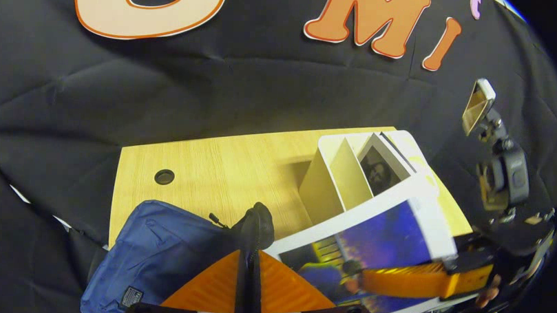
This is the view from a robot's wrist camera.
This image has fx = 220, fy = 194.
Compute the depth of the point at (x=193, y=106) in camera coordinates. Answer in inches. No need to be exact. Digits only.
21

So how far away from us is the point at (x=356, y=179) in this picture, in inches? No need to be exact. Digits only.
21

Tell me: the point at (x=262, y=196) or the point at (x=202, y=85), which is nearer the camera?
point at (x=202, y=85)

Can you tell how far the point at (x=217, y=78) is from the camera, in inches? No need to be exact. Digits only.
19

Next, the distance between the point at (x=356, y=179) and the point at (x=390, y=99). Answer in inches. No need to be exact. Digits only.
18

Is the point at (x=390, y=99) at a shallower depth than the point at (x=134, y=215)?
no

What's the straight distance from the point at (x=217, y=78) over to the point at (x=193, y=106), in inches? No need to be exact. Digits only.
5

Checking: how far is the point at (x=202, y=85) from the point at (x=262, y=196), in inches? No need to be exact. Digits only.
14

